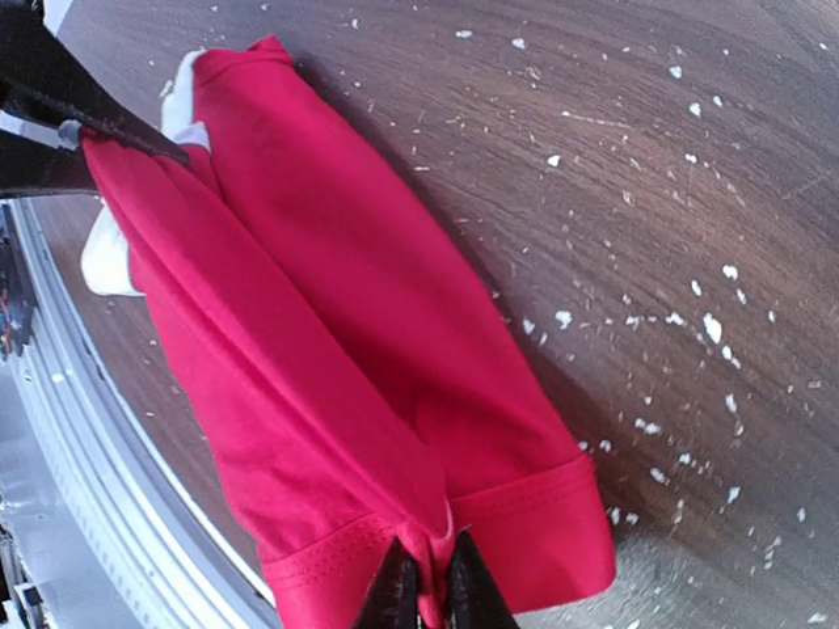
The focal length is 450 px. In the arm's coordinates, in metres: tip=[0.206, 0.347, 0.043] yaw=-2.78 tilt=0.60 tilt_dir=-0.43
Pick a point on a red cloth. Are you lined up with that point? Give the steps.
Red cloth: at (348, 363)
Where the gripper would land, going straight down: (479, 499)
Gap right in the picture ≈ -0.020 m
Gap up in the picture ≈ 0.043 m
Picture right, in the arm's axes = (cos(yaw), sin(yaw)) = (cos(-2.78), sin(-2.78)) = (-0.935, -0.354)
Picture up, in the arm's axes = (-sin(yaw), cos(yaw)) = (0.354, -0.935)
Move = gap right · picture right + gap up · picture up = -0.020 · (-0.935, -0.354) + 0.043 · (0.354, -0.935) = (0.034, -0.033) m
New position = tip + move = (0.206, 0.347) + (0.034, -0.033) = (0.240, 0.314) m
Distance to move = √(0.034² + (-0.033)²) = 0.047 m
Lined up (within 0.02 m)? 0.047 ≥ 0.02, so no
